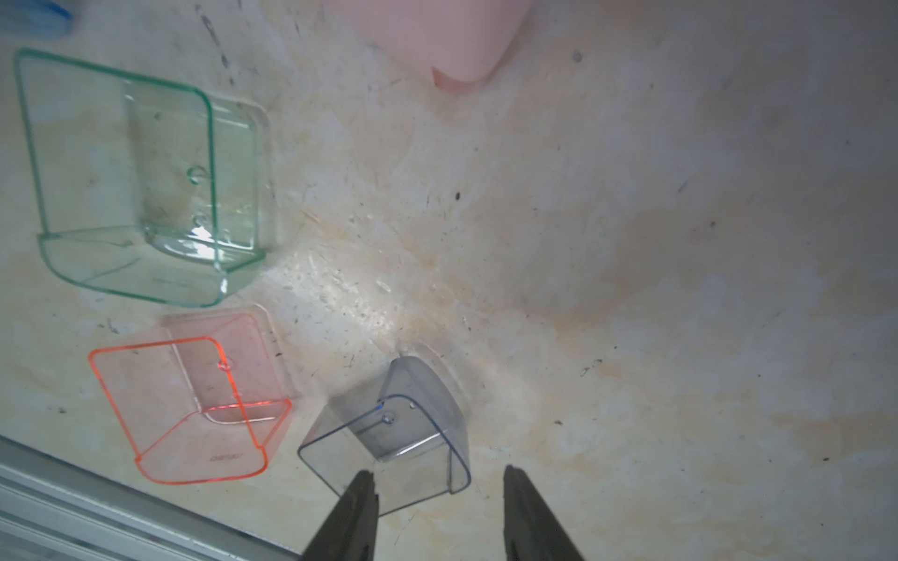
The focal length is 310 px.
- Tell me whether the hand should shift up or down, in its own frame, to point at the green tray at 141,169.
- Up
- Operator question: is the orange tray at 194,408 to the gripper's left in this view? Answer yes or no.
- Yes
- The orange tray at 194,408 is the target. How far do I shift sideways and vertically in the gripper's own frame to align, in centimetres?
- Left 12.4 cm, down 2.7 cm
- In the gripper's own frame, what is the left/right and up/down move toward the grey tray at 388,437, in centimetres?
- Left 2.9 cm, down 4.6 cm
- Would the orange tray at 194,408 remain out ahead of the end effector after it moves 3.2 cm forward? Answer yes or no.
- Yes
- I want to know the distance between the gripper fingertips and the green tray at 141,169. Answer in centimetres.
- 14.8 cm
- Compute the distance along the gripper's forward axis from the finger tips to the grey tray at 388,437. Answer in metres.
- 0.054 m
